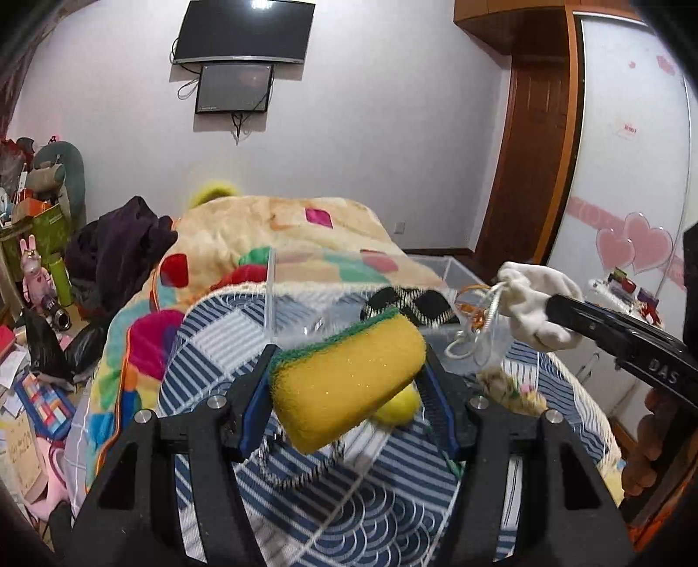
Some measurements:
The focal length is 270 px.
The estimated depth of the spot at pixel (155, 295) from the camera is 48 centimetres.
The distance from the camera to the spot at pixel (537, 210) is 161 centimetres.
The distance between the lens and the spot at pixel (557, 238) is 105 centimetres.
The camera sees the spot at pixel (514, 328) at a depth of 15 centimetres.
